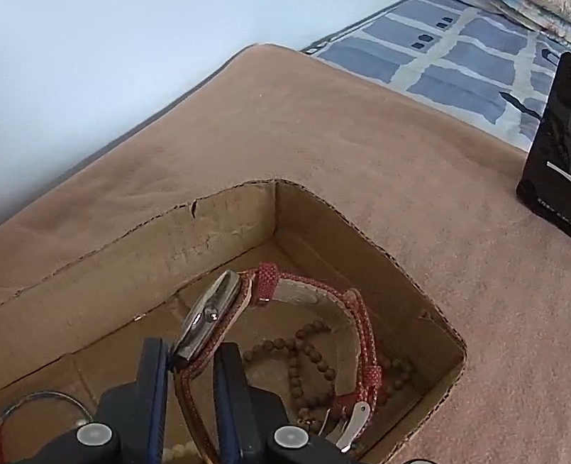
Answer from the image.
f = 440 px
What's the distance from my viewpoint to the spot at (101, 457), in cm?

I'd estimate 6.7 cm.

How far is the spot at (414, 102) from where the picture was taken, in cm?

About 46.5 cm from the camera.

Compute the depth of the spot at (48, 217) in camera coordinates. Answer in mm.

320 mm, roughly.

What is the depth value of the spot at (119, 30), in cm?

34.8 cm.

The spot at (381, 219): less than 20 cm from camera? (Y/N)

N

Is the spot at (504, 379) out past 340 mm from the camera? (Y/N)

N

